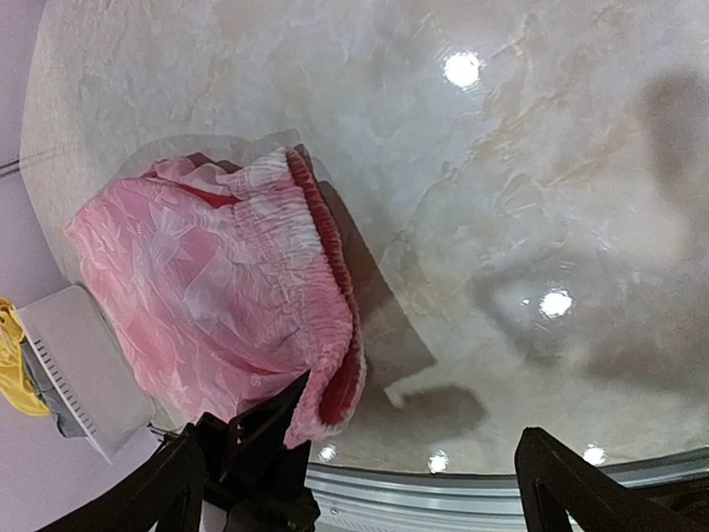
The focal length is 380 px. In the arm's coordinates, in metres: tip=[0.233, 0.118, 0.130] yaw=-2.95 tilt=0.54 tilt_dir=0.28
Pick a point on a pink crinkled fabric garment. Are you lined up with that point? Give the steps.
Pink crinkled fabric garment: pixel (225, 304)
Going straight down, the gripper lands at: (481, 270)
Offset right in the image ≈ -0.166 m
Offset up in the image ≈ -0.053 m
Image right, in the arm's axes = (cos(yaw), sin(yaw)) = (cos(-2.95), sin(-2.95)) = (-0.982, -0.190)
Image up, in the arm's axes = (-sin(yaw), cos(yaw)) = (0.190, -0.982)
Move = offset right · image right + offset up · image up = -0.166 · (-0.982, -0.190) + (-0.053) · (0.190, -0.982) = (0.153, 0.084) m
Target = tip + move = (0.233, 0.118) + (0.153, 0.084) = (0.386, 0.202) m
Distance to move = √(0.153² + 0.084²) = 0.175 m
Lined up (within 0.02 m)? 0.175 ≥ 0.02, so no
